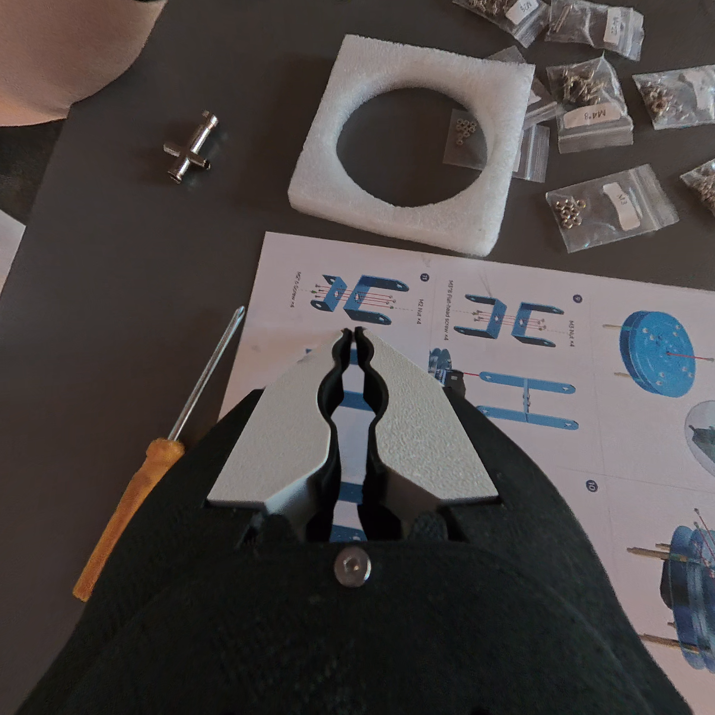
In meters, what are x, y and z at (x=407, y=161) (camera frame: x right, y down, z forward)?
(0.031, -0.119, 0.183)

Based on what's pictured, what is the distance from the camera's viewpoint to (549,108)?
0.186 metres

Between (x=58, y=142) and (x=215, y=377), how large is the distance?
0.597ft

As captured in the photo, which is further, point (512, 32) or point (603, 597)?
point (512, 32)

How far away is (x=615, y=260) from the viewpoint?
17.1 centimetres

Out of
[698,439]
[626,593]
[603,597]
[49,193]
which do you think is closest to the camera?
[603,597]

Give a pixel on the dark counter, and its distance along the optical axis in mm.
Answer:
(135, 251), 171 mm

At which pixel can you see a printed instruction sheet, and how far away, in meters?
(503,387), 0.155 meters

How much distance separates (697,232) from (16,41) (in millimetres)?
395

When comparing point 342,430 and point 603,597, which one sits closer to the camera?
point 603,597

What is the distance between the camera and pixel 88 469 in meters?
0.149

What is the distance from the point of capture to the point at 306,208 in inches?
6.69

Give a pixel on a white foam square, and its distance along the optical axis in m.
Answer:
(410,139), 0.186 m

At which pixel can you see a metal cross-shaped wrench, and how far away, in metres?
(191, 149), 0.176 metres

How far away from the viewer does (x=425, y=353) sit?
0.160 metres

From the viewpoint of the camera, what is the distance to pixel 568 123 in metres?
0.184

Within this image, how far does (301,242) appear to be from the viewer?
173mm

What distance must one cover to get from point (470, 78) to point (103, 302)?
247 millimetres

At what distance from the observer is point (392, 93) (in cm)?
19.2

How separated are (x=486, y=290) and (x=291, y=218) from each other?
0.392ft

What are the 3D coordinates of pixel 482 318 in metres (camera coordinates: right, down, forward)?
(0.068, -0.021, 0.164)

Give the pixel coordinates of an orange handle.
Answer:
(127, 510)
